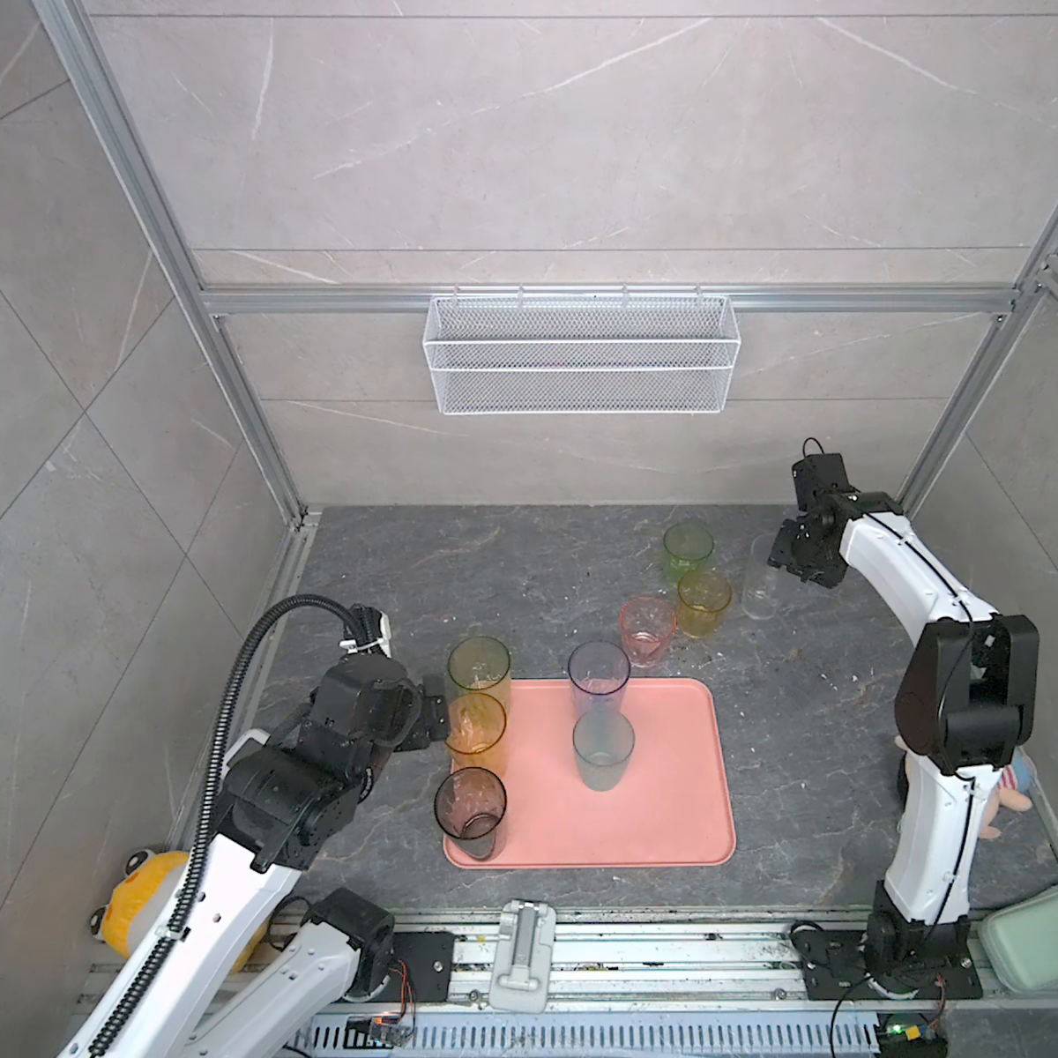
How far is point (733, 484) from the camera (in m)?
1.224
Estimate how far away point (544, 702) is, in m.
0.975
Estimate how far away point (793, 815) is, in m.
0.867
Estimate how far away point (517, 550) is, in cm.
117.2
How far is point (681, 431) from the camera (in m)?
1.142
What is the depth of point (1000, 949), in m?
0.726
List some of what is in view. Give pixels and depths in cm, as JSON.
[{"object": "tall green glass", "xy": [471, 662], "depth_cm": 87.5}, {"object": "tall blue glass", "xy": [592, 664], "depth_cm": 85.3}, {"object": "clear glass", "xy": [761, 592], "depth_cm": 101.7}, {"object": "tall dark grey glass", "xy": [470, 812], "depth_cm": 83.4}, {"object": "teal dimpled glass", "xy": [603, 741], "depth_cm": 90.8}, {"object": "short yellow glass", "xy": [700, 592], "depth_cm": 104.2}]
